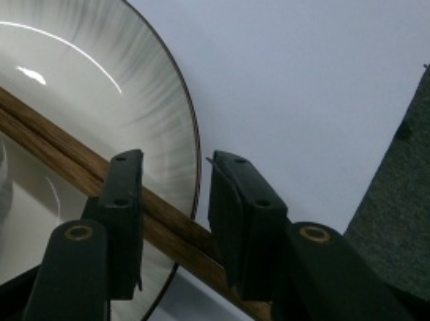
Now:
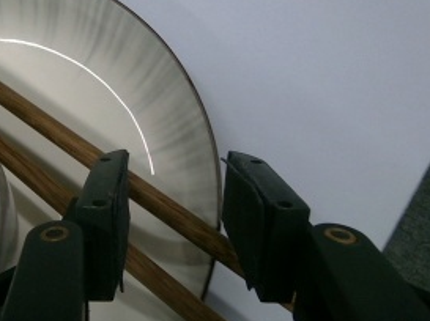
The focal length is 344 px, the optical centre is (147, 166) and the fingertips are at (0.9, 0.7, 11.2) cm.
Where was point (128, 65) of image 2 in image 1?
[110, 43]
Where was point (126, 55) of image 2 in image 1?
[108, 33]
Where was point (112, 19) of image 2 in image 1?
out of view
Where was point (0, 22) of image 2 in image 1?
out of view
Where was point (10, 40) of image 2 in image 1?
[0, 22]
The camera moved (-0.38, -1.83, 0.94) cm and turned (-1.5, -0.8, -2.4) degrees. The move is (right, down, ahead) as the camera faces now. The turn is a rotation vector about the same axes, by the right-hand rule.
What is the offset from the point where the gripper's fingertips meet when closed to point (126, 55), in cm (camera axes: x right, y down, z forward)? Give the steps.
Match in image 1: (108, 33)
Lens distortion: small
Corrected for the turn = (108, 33) rotated by (1.5, 0.8, 2.4) degrees = (118, 21)
Parallax in y = 21 − 55 = -34 px
Pixels from centre = 21 − 166 = -145 px
Depth = (focal length × move down − pixels from centre × move ahead) ÷ parallax = (344 × (-1.83) − (-145) × 0.94) ÷ (-34) = (-629.52 − (-136.3)) ÷ (-34) = -493.22 ÷ (-34) = 14.5 cm
Right of the camera = (x − centre x) × depth ÷ focal length = (126 − 147) × 14.5 ÷ 344 = -0.9 cm
Down from the camera = (y − centre y) × depth ÷ focal length = (55 − 166) × 14.5 ÷ 344 = -4.7 cm
From the fingertips = (right, down, depth) − fingertips = (-0.9, -4.7, 14.5) − (0.9, 0.7, 11.2) = (-1.8, -5.4, 3.3) cm
Between the fingers? no
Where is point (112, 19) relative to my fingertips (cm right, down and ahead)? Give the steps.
Match in image 1: out of view, so can't triangulate
Estimated depth ≈ 13.3 cm
Right of the camera = (x − centre x) × depth ÷ focal length = (112 − 147) × 13.3 ÷ 344 = -1.4 cm
Down from the camera = (y − centre y) × depth ÷ focal length = (19 − 166) × 13.3 ÷ 344 = -5.7 cm
From the fingertips = (right, down, depth) − fingertips = (-1.4, -5.7, 13.3) − (0.9, 0.7, 11.2) = (-2.3, -6.4, 2.1) cm
Between the fingers? no
